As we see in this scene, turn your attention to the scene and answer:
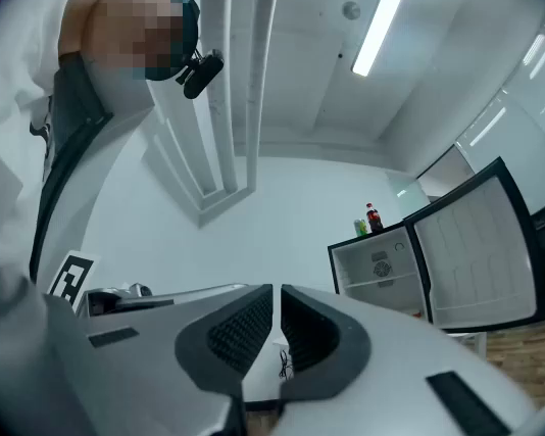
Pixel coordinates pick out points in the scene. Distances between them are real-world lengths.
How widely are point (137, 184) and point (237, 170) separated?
118.7 centimetres

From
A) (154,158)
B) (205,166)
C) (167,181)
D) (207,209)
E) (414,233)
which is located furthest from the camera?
(207,209)

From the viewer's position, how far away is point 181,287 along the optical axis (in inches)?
35.88

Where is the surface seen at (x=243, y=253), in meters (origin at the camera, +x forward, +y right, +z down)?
(1.279, -0.246, 0.302)

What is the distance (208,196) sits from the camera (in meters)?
1.491

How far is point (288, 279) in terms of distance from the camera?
1223 mm

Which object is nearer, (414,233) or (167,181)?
(414,233)

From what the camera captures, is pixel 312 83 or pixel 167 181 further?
pixel 312 83

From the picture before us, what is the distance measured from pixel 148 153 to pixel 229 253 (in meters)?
0.927

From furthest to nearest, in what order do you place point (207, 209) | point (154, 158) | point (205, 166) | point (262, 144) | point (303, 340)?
1. point (262, 144)
2. point (207, 209)
3. point (205, 166)
4. point (154, 158)
5. point (303, 340)

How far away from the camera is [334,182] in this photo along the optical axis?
5.718 feet

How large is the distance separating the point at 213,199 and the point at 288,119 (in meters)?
1.656

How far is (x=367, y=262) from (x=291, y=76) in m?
2.144

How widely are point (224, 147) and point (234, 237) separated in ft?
2.435

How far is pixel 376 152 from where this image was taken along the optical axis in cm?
232.9

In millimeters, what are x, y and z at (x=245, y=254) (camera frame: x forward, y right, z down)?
(1275, -228, 310)

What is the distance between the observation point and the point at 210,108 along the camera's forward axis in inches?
29.32

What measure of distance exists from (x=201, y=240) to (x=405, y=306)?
149.0cm

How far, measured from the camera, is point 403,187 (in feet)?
6.164

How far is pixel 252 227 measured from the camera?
1.389 meters

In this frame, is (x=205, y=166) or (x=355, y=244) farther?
(x=205, y=166)

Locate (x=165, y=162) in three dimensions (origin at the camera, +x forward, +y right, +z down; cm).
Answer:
(78.8, -63.9, -32.1)

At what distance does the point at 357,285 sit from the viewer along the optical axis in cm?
73.0
